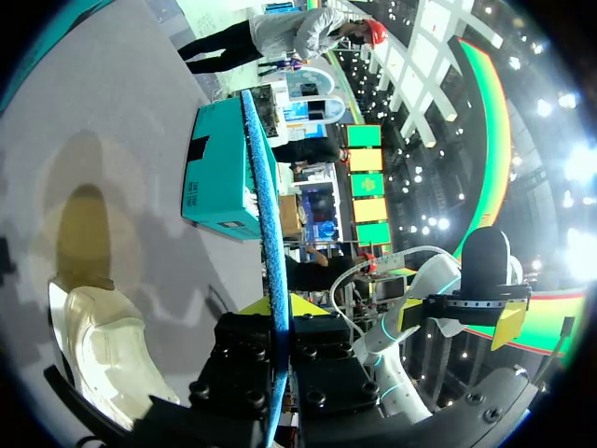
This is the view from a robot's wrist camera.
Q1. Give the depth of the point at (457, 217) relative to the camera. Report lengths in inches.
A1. 156.0

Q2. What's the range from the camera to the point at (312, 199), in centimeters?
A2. 697.4

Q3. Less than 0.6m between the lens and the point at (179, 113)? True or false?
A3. true

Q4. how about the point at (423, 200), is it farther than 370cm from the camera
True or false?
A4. true

